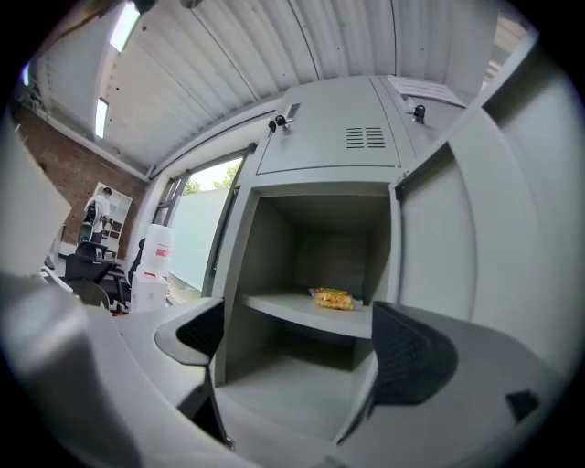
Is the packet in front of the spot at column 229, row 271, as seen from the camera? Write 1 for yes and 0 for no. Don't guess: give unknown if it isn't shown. 0
